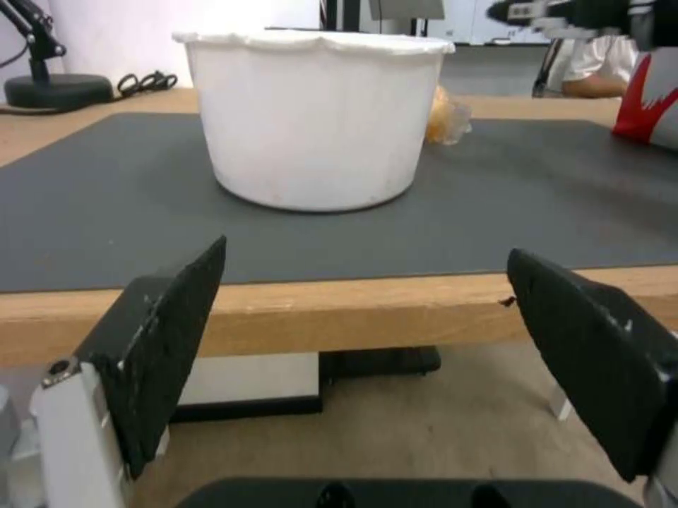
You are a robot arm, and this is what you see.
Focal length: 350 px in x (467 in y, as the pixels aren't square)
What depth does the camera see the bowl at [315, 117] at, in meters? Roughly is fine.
0.24 meters.
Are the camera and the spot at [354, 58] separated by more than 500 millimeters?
No.
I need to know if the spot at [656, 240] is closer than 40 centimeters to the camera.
Yes.
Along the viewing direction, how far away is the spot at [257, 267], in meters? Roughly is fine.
0.22 meters.
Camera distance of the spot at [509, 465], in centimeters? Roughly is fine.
103 centimeters.
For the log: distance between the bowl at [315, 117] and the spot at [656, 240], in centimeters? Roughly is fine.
27 centimeters.
